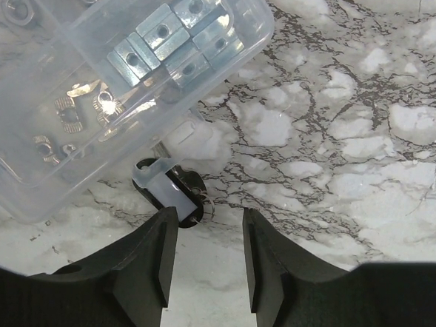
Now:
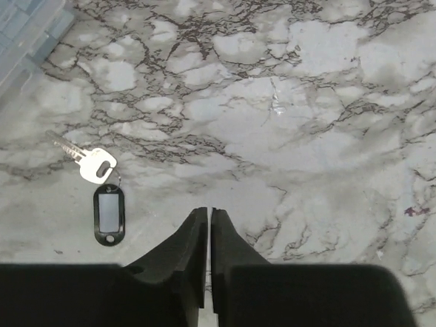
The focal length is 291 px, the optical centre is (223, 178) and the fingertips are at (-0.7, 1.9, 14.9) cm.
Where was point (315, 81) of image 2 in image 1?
out of view
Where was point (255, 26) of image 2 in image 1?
out of view
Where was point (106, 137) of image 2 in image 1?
[235, 195]
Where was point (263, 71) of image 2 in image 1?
[431, 156]
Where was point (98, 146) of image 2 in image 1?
[223, 204]
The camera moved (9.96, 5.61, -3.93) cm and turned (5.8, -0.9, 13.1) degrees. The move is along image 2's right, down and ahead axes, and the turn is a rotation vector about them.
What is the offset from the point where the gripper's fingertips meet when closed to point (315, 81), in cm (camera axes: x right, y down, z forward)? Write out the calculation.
In image 1: out of view, so can't triangulate
Estimated depth: about 22.8 cm
Right of the camera = (x - centre x) * depth / focal length = (315 - 223) * 22.8 / 291 = 7.2 cm
Down from the camera = (y - centre y) * depth / focal length = (81 - 178) * 22.8 / 291 = -7.6 cm
From the fingertips = (right, down, depth) - fingertips = (7.2, -7.6, 22.8) - (-0.7, 1.9, 14.9) = (7.9, -9.5, 7.9) cm
Would closing now pinch that exact spot? no
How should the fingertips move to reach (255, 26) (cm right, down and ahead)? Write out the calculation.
In image 1: out of view, so can't triangulate
Estimated depth: about 21.6 cm
Right of the camera = (x - centre x) * depth / focal length = (255 - 223) * 21.6 / 291 = 2.4 cm
Down from the camera = (y - centre y) * depth / focal length = (26 - 178) * 21.6 / 291 = -11.3 cm
From the fingertips = (right, down, depth) - fingertips = (2.4, -11.3, 21.6) - (-0.7, 1.9, 14.9) = (3.1, -13.2, 6.7) cm
Would closing now pinch that exact spot? no
